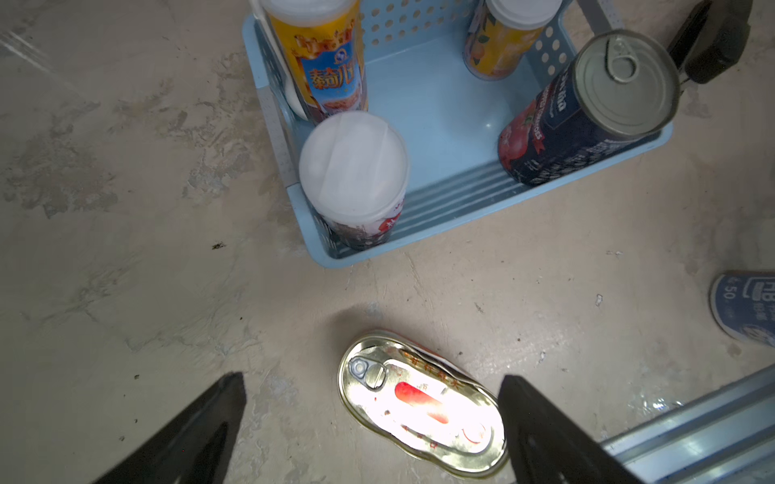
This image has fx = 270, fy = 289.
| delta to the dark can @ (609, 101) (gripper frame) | Right: 153 mm, up: 81 mm and forward: 132 mm |
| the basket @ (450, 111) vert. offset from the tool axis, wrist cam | Up: 67 mm |
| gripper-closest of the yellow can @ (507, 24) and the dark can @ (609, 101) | The dark can |
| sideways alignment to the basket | Right: 81 mm |
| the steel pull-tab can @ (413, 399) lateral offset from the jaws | Right: 29 mm |
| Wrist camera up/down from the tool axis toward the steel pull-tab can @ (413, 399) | Down |
